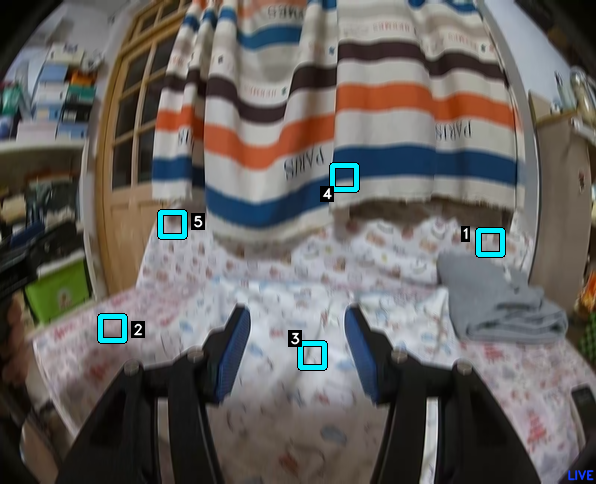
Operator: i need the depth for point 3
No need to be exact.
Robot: approximately 26 cm
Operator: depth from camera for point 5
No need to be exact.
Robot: approximately 63 cm
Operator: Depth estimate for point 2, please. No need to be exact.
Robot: approximately 28 cm
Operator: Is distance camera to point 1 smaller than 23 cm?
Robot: no
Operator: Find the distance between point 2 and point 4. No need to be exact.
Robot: approximately 51 cm
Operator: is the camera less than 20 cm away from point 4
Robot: no
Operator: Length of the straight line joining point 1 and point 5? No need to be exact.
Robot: approximately 89 cm
